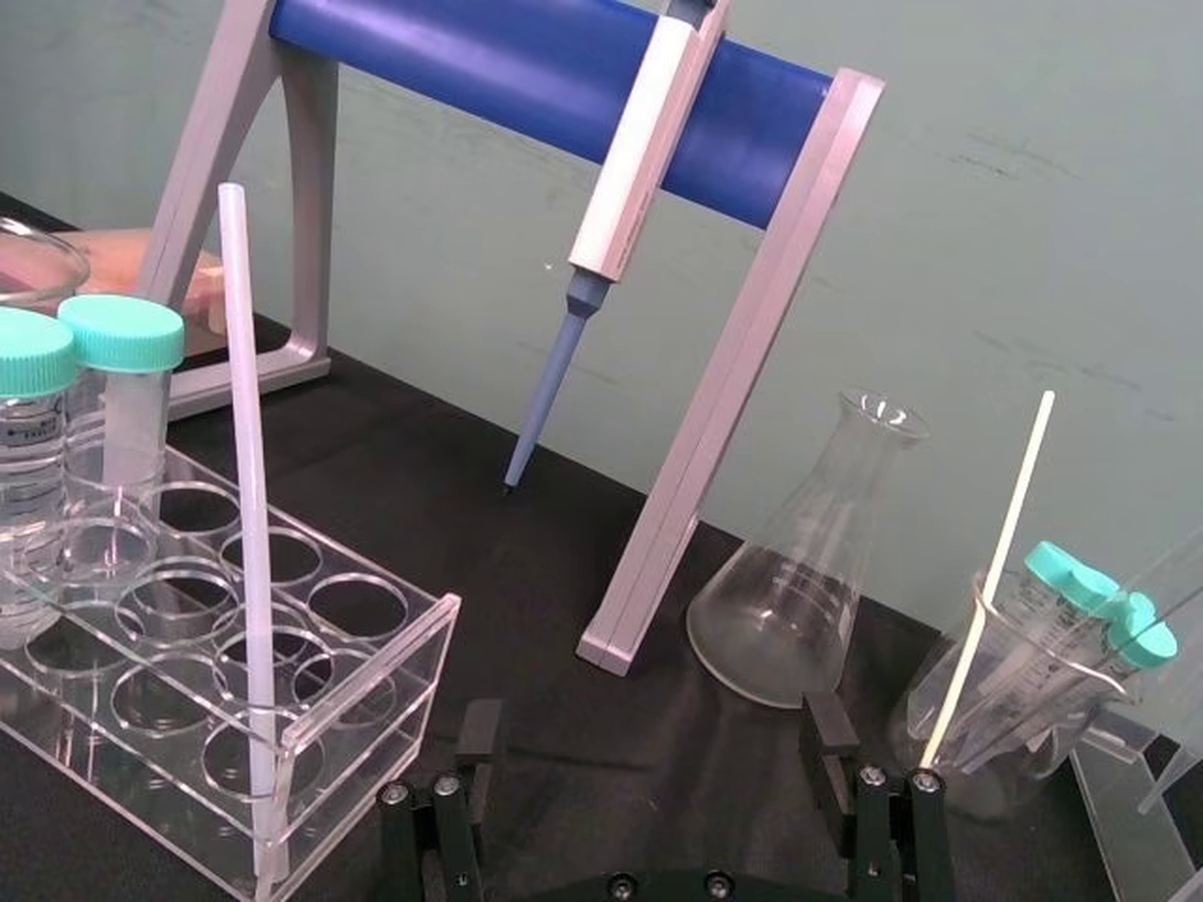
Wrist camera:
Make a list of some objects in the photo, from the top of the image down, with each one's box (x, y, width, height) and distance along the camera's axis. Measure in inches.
- blue pipette stand: [139, 0, 743, 673]; 12.2 in
- white plastic stick: [218, 182, 58, 656]; 8.0 in
- glass beaker: [0, 216, 90, 100]; 10.9 in
- glass erlenmeyer flask: [686, 391, 243, 317]; 13.5 in
- white plastic stick: [921, 391, 134, 378]; 12.7 in
- glass beaker: [887, 571, 246, 250]; 12.3 in

